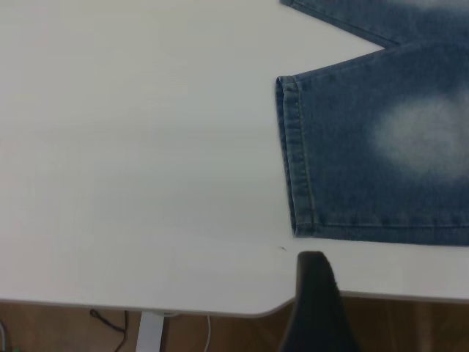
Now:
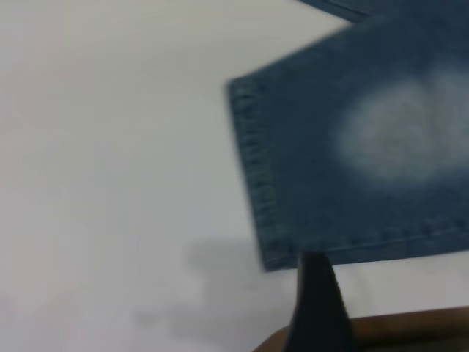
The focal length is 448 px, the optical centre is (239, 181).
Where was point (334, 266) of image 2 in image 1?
[362, 240]
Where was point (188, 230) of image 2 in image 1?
[225, 191]
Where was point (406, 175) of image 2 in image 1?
[436, 170]
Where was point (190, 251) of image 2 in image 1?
[224, 209]
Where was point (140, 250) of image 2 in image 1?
[177, 201]
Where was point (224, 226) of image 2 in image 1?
[260, 192]
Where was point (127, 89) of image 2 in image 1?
[190, 78]
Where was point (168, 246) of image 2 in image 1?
[204, 202]
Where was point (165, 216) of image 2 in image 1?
[206, 177]
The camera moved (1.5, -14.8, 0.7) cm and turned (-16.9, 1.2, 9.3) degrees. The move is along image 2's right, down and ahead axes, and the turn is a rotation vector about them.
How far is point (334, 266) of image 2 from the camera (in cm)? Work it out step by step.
In image 1: (362, 240)
Lens distortion: small
With the camera's turn undone = (362, 240) rotated by (16.9, -1.2, -9.3) degrees = (350, 87)
Disparity in y = 87 - 266 = -179 px
Pixels from centre = 87 - 181 = -94 px
Depth = (focal length * move down - pixels from centre * move ahead) / disparity = (448 * (-14.8) - (-94) * 0.7) / (-179) = (-6630.4 - (-65.8)) / (-179) = -6564.6 / (-179) = 36.7 cm
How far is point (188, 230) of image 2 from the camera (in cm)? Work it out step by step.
In image 1: (225, 191)
Lens distortion: small
With the camera's turn undone = (225, 191) rotated by (16.9, -1.2, -9.3) degrees = (206, 59)
Disparity in y = 59 - 230 = -171 px
Pixels from centre = 59 - 181 = -122 px
Depth = (focal length * move down - pixels from centre * move ahead) / disparity = (448 * (-14.8) - (-122) * 0.7) / (-171) = (-6630.4 - (-85.4)) / (-171) = -6545 / (-171) = 38.3 cm
